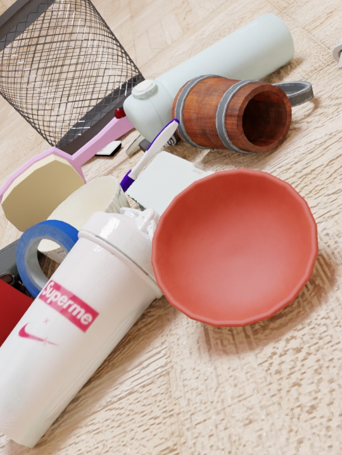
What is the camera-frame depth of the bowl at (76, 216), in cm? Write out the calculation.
Edges: (38, 250), (119, 183)
True size across the view ≈ 11.7 cm
Size in pixels = √((119 - 38)² + (250 - 183)²) = 105 px
Focal length ≈ 580 px
Depth = focal length × true size / size in pixels = 580 × 11.7 / 105 = 64.6 cm
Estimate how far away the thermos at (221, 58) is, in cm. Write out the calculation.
Edges: (129, 120), (289, 31)
True size across the view ≈ 21.8 cm
Size in pixels = √((289 - 129)² + (120 - 31)²) = 183 px
Depth = focal length × true size / size in pixels = 580 × 21.8 / 183 = 69.1 cm
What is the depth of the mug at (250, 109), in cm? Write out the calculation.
Edges: (179, 89), (310, 99)
True size across the view ≈ 13.9 cm
Size in pixels = √((310 - 179)² + (99 - 89)²) = 131 px
Depth = focal length × true size / size in pixels = 580 × 13.9 / 131 = 61.5 cm
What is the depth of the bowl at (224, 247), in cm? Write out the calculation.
Edges: (151, 250), (318, 250)
True size across the view ≈ 12.5 cm
Size in pixels = 318 - 151 = 167 px
Depth = focal length × true size / size in pixels = 580 × 12.5 / 167 = 43.4 cm
